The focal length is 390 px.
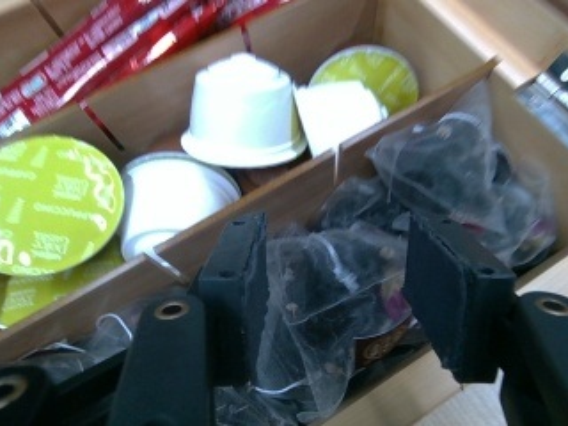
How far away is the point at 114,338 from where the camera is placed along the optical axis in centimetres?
13.0

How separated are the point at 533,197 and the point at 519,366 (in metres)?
0.10

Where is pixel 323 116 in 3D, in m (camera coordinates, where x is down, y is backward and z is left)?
(-0.037, -0.148, -0.016)

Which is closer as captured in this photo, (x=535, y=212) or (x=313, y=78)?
(x=535, y=212)

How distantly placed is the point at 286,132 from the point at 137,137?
0.07 m

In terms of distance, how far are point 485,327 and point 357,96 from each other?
0.359 ft

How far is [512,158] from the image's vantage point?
14.6 cm

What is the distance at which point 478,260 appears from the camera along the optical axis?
0.07 metres

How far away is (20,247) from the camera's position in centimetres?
13.2

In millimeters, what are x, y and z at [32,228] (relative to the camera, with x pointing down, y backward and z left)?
(5, -135, 85)

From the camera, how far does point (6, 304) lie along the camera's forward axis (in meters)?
0.14

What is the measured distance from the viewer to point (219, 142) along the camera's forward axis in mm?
148

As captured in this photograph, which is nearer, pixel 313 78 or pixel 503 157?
pixel 503 157

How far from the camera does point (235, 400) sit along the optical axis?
101mm

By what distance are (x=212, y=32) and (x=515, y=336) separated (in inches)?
6.21

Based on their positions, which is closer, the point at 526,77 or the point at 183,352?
the point at 183,352

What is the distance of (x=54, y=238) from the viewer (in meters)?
0.14
